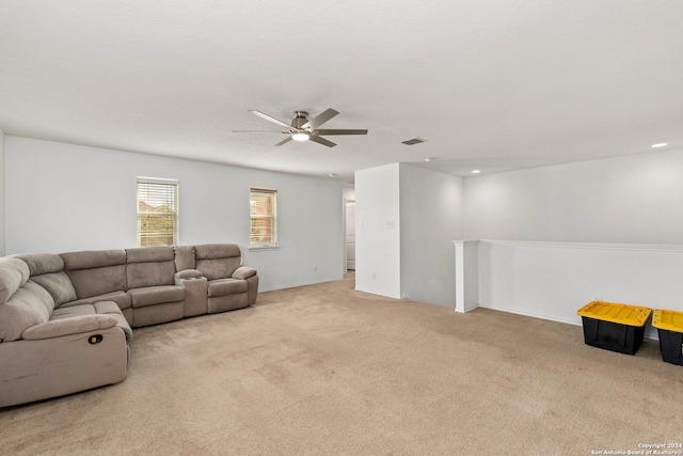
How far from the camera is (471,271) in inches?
187

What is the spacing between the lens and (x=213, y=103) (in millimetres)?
2855

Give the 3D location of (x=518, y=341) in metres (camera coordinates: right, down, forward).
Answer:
(1.99, 1.27, 3.43)

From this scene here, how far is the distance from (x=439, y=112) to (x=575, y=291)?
122 inches

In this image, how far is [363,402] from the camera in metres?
2.23

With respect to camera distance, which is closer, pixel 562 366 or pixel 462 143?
pixel 562 366

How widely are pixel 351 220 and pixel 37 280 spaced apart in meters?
7.07

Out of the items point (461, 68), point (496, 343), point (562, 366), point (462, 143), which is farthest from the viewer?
point (462, 143)

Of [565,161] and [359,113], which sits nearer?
[359,113]

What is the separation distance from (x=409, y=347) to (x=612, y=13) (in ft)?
9.87

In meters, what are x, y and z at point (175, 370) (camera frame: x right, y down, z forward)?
(-1.51, 1.29, 2.77)

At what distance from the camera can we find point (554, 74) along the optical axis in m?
2.36

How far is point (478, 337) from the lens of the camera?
3531 mm

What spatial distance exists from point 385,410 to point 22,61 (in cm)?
352

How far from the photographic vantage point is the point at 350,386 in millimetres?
2459

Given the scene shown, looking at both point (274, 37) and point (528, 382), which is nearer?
point (274, 37)

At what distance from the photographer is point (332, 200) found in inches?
292

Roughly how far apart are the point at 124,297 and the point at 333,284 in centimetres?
396

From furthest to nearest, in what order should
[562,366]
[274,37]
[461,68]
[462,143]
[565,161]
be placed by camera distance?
[565,161], [462,143], [562,366], [461,68], [274,37]

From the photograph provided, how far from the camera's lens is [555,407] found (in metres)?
2.15

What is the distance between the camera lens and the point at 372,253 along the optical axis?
19.6 feet

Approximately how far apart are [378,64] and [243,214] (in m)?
4.43

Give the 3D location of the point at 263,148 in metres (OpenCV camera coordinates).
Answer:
(-1.14, -1.15, 4.44)
